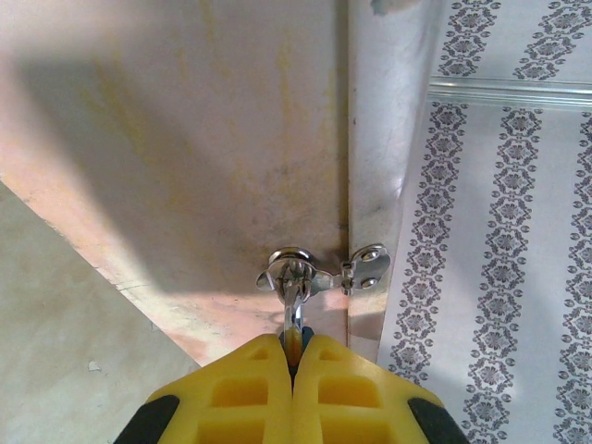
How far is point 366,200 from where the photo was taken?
0.086 meters

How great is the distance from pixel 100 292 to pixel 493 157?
73.9 cm

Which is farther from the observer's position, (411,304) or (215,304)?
(411,304)

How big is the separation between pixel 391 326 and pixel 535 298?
254 mm

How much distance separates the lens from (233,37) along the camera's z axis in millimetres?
61

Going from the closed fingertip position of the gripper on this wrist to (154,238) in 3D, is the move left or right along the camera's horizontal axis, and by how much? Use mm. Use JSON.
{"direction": "left", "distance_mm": 39}

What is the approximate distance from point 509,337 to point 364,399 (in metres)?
0.694

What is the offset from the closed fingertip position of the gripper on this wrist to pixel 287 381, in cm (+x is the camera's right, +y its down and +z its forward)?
(-0.1, -0.5, -2.5)

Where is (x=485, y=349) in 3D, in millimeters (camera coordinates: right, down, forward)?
(346, 220, 638)

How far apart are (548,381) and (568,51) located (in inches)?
21.93

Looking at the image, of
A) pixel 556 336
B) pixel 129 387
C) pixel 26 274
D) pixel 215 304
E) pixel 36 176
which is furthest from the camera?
pixel 556 336

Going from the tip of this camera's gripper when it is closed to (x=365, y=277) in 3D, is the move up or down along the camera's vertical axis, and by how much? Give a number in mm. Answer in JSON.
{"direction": "up", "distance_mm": 18}

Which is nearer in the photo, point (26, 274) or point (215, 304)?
point (215, 304)

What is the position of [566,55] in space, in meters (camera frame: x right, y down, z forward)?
(0.474, -0.291, 0.616)

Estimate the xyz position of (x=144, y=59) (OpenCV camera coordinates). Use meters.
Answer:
(-0.026, -0.029, 0.064)

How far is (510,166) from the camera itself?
698mm

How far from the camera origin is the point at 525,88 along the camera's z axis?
70.0cm

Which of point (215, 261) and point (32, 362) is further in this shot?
point (32, 362)

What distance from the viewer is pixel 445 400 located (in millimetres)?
635

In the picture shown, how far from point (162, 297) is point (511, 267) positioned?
69.5 centimetres

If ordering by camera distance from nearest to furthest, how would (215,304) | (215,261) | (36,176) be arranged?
1. (36,176)
2. (215,261)
3. (215,304)

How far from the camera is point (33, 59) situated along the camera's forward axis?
6.4cm

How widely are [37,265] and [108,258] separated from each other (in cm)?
6.7

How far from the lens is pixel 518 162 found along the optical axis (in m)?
0.695

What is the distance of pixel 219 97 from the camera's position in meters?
0.069

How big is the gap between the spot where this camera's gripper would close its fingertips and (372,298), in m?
0.040

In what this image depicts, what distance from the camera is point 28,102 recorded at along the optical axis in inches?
2.79
